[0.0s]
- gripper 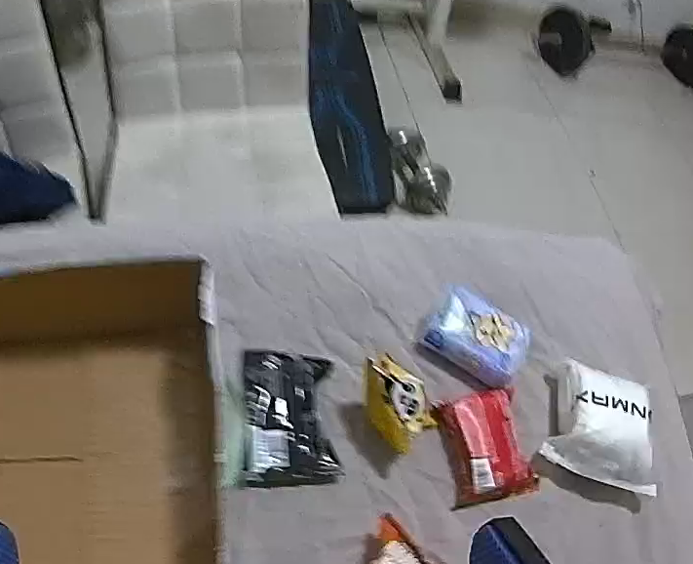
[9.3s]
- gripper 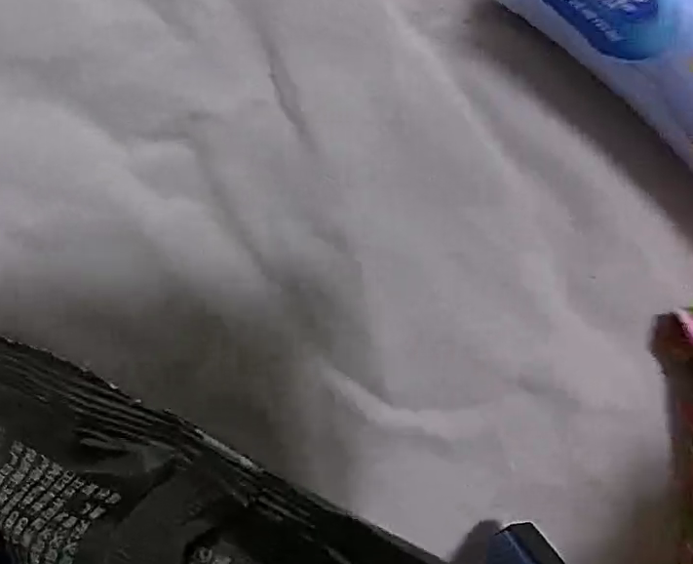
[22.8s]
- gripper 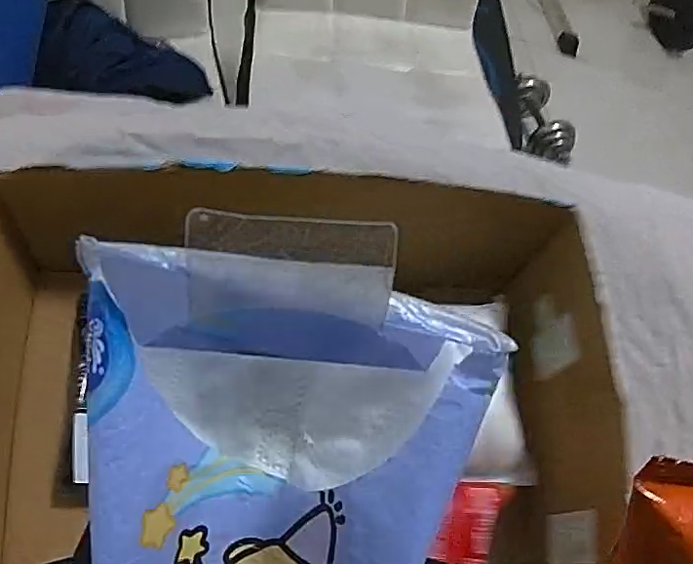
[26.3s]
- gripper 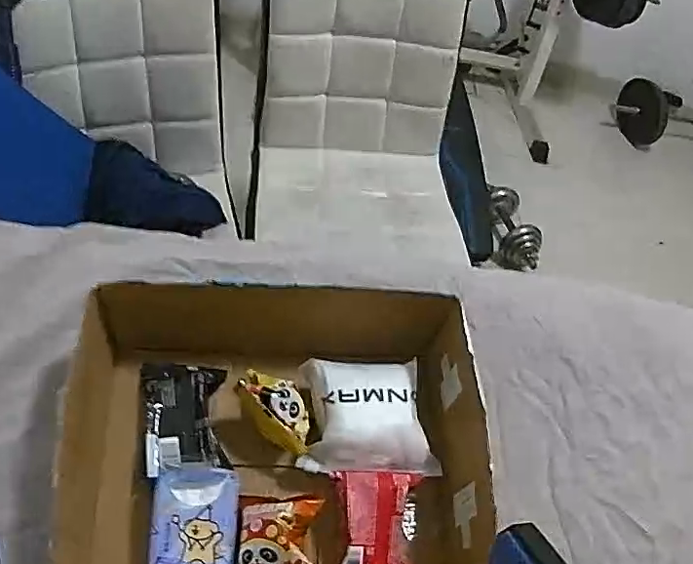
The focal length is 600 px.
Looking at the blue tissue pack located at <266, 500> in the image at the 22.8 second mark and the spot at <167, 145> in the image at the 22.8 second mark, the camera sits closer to the blue tissue pack located at <266, 500> in the image at the 22.8 second mark.
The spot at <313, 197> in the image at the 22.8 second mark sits 32 cm from the camera.
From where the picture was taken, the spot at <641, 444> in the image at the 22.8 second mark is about 40 cm away.
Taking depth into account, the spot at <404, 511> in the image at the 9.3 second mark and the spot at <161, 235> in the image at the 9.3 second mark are 7 cm apart.
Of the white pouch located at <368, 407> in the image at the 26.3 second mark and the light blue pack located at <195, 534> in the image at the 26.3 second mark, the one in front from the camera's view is the light blue pack.
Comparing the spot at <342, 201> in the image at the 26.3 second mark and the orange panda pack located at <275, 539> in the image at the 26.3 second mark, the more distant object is the spot at <342, 201> in the image at the 26.3 second mark.
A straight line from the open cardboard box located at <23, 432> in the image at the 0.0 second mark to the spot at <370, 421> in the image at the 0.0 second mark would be 30 cm long.
